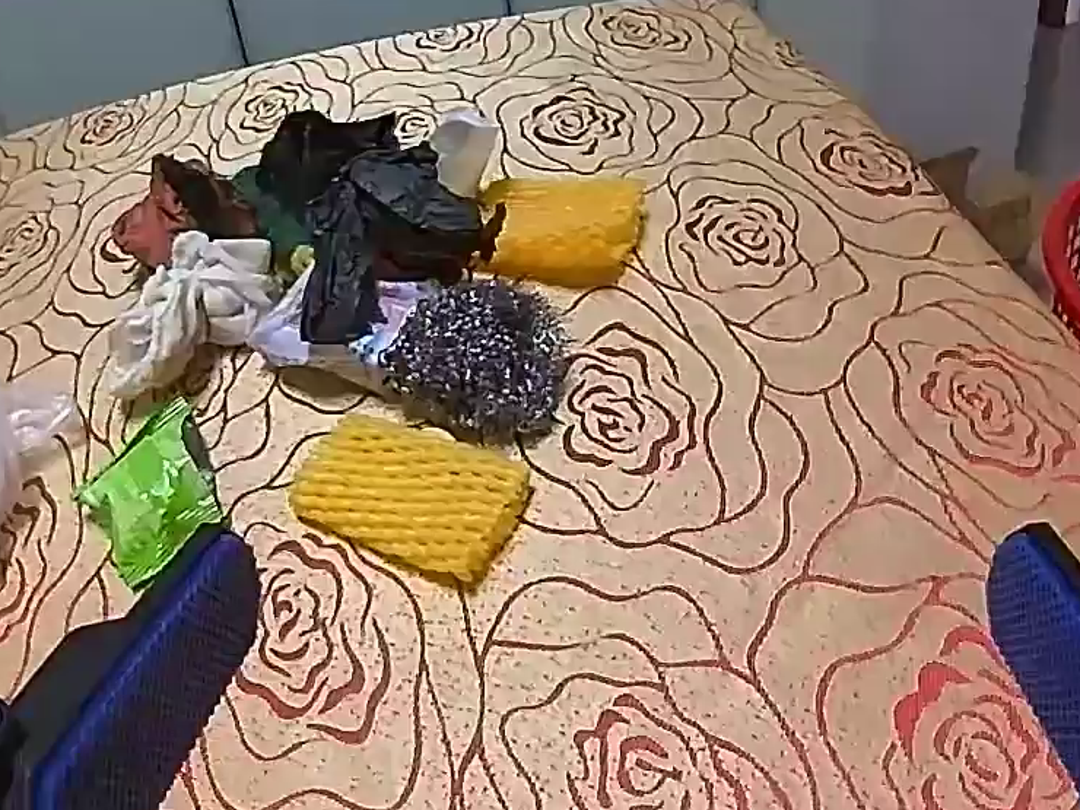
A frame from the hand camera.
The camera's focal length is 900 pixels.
Q1. Where would the green wrapper land, bottom or top, once the image is given a quarter-turn clockwise?
A1. top

Q2. If a vertical line is drawn on the image halfway between the white rag and the steel scourer, is the steel scourer to its left or right?
A2. right

Q3. If your gaze crosses the photo side to side and lands on the green wrapper earlier than the steel scourer, which edge is it heading toward, left or right?
A3. right

Q4. If the robot was trying to centre the white rag, did its aim overshoot to the left?
A4. no

Q5. A hand reaching in from which edge of the photo is more likely to knock the black plastic bag seen at (356, 207), left or right?
A5. left

